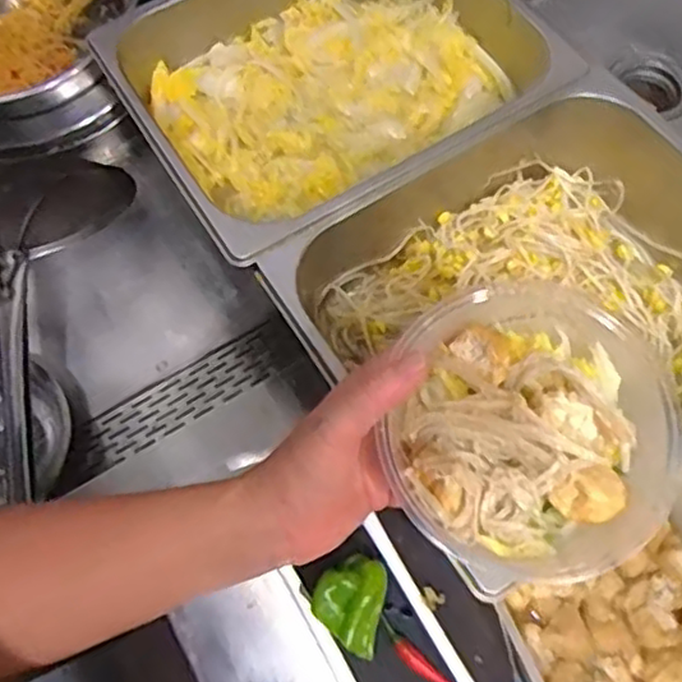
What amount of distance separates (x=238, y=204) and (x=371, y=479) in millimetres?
290

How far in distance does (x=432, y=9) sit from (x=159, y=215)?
1.047 ft

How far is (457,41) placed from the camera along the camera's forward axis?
2.109 feet

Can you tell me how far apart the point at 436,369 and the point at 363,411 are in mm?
69

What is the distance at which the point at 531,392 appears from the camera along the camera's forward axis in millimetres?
398

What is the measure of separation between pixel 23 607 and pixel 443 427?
0.225m

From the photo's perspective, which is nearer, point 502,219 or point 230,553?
point 230,553

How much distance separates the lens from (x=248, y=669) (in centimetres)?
49.2

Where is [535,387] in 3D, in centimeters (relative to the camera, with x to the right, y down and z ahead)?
(10.3, 2.4, 39.9)

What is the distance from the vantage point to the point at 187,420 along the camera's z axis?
2.083 ft

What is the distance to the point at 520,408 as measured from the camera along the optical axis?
388 mm

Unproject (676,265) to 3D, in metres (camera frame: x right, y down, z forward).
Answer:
(0.270, -0.063, 0.604)

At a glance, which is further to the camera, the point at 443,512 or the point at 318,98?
the point at 318,98

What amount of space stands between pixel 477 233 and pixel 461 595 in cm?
27.4

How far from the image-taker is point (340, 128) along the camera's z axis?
25.47 inches

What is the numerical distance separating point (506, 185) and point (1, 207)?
0.448m

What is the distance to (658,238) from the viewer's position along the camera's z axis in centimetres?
61.4

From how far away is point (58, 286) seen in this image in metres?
0.684

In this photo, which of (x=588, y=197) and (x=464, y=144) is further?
(x=588, y=197)

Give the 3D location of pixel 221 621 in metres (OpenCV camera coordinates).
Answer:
(-0.080, 0.184, 0.503)

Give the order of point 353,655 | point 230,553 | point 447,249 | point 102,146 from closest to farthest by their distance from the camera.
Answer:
1. point 230,553
2. point 353,655
3. point 447,249
4. point 102,146

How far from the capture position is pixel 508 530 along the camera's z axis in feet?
1.242

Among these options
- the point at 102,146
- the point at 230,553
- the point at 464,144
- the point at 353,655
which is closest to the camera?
the point at 230,553
